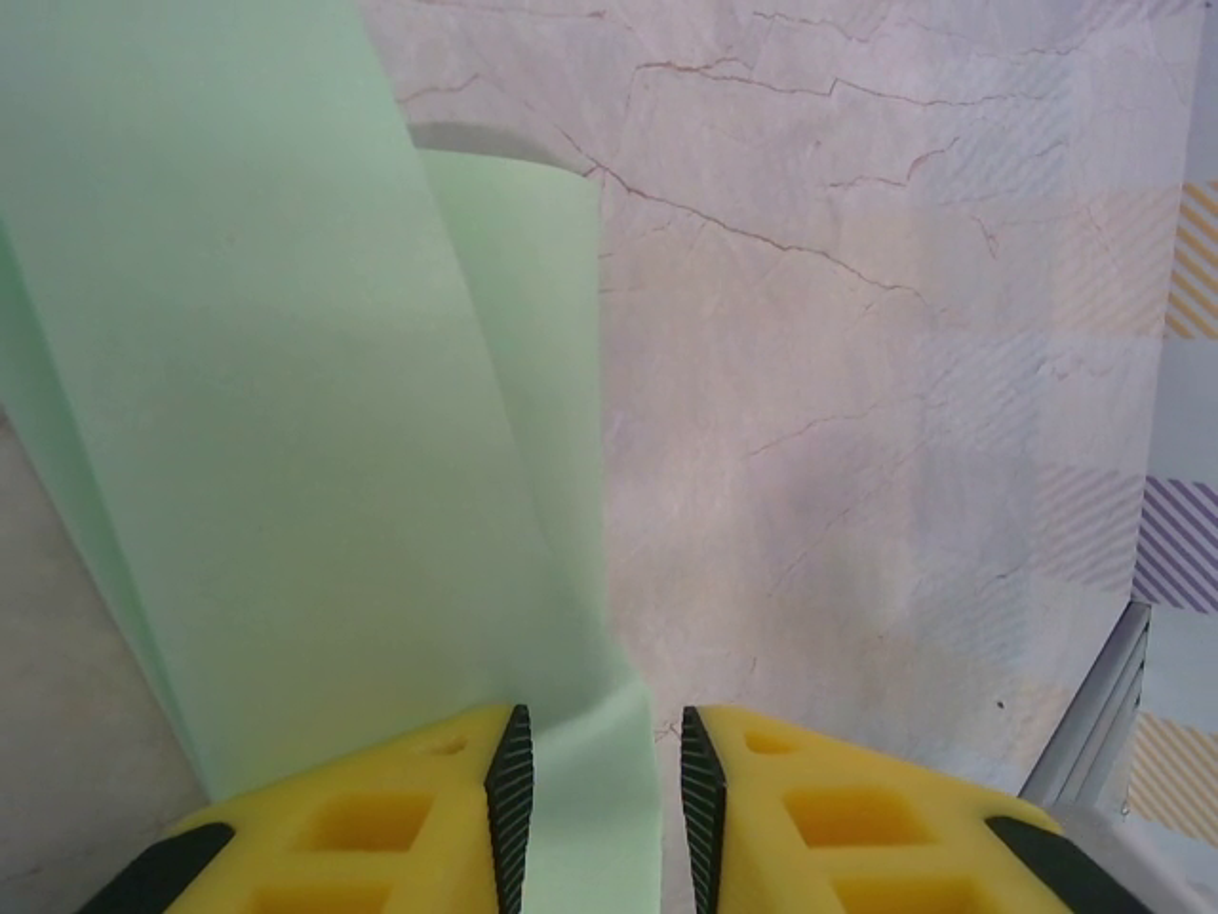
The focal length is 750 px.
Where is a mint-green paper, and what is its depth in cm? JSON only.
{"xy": [339, 537], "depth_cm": 7.6}
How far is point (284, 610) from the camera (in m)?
0.073
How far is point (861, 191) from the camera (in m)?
0.141
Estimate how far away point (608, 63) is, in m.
0.092
